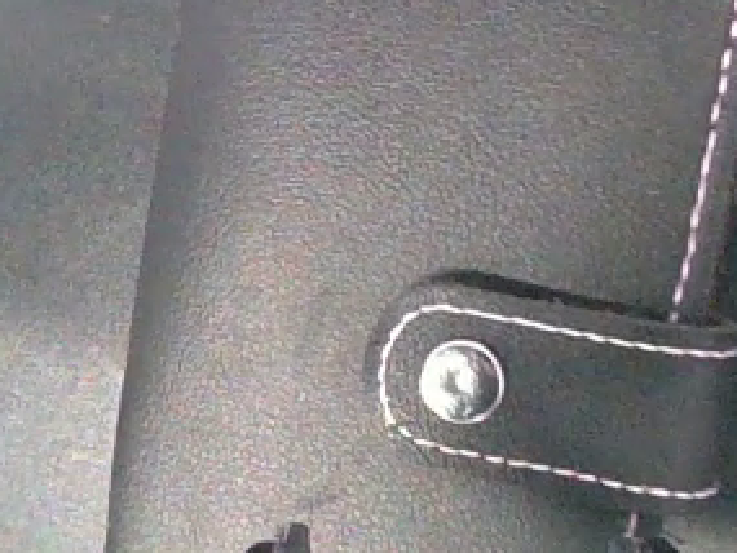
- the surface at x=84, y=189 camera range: 16 centimeters
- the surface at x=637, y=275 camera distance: 11 centimeters
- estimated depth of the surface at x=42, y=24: 16 centimeters
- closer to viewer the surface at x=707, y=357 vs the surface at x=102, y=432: the surface at x=707, y=357
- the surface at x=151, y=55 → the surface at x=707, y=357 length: 10 centimeters
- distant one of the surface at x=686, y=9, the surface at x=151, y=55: the surface at x=151, y=55
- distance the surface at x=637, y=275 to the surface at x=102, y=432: 10 centimeters
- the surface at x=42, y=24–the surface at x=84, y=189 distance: 3 centimeters
